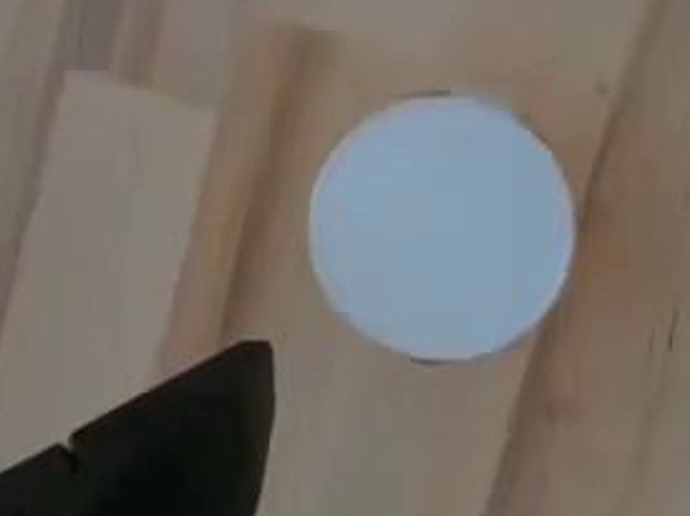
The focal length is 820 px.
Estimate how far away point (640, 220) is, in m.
0.203
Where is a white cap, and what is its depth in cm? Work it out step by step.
Pixel: (439, 212)
Edge pixels: (441, 96), (441, 358)
Size in pixels = 358 - 96 = 262 px
True size ≈ 4.4 cm
Distance from the camera = focal length · true size / size in pixels = 820 · 4.4 / 262 = 13.8 cm
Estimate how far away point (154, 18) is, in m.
0.203
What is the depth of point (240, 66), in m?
0.204
